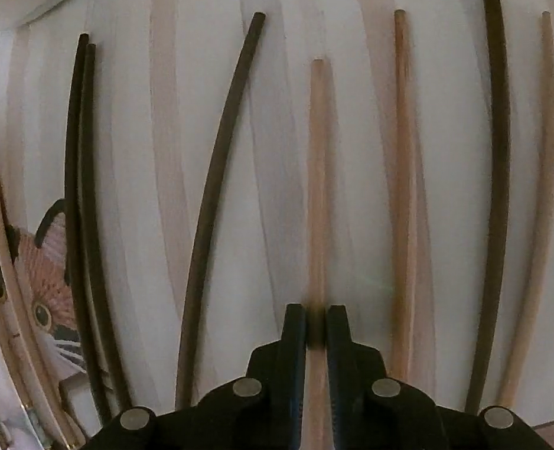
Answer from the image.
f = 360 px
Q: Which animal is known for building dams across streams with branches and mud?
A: The beaver
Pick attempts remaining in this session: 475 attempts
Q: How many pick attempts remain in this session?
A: There are 475 pick attempts remaining in this session.
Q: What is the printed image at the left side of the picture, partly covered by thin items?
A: It is a printed picture of an orange cat's face.
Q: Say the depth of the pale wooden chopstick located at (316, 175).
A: 12.0 cm
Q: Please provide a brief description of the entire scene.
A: Several slender sticks, some dark and some pale wood, lie on a light surface with faint stripes. A printed cat is visible on the left. The black fingers of a gripper extend into view from the bottom, near a pale stick in the middle.
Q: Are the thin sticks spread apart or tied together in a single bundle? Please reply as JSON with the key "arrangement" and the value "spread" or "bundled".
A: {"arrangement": "spread"}
